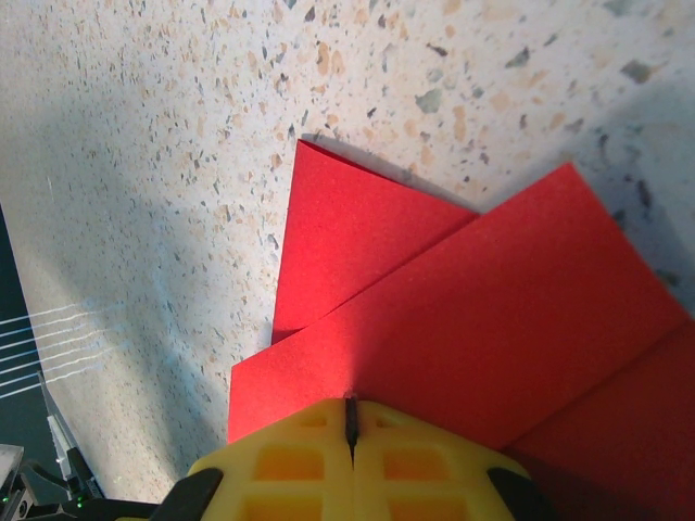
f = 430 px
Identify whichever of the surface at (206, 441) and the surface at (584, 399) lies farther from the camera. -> The surface at (206, 441)
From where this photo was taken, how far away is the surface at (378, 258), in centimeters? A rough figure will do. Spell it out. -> Eight centimetres
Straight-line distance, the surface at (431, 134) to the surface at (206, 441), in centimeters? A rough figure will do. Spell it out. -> Fifteen centimetres
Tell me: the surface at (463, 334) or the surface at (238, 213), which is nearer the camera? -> The surface at (463, 334)
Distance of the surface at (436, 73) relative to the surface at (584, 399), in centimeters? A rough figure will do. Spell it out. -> Five centimetres
